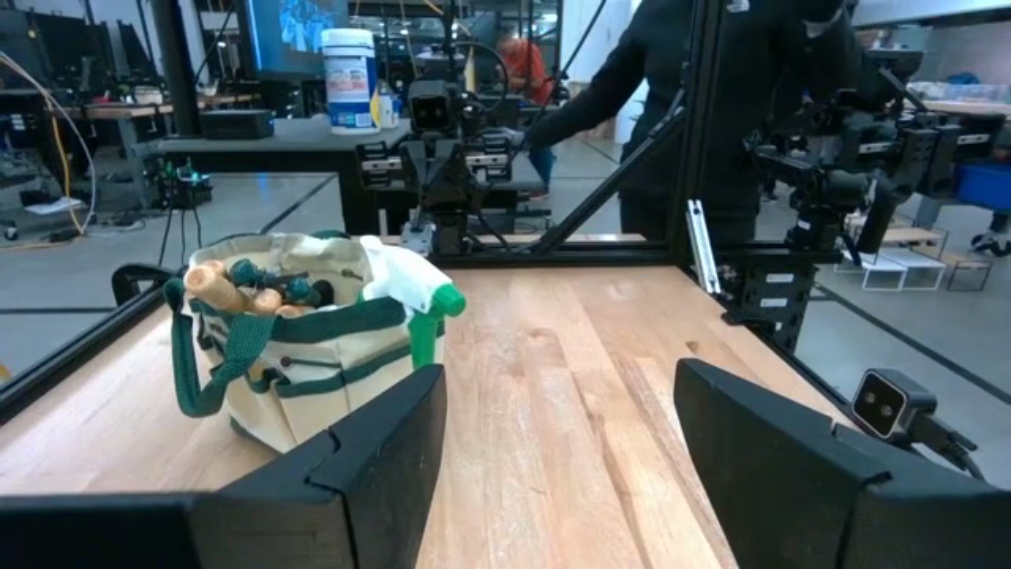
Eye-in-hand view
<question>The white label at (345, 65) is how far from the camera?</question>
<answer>~1049 mm</answer>
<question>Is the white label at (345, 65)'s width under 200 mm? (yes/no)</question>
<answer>yes</answer>
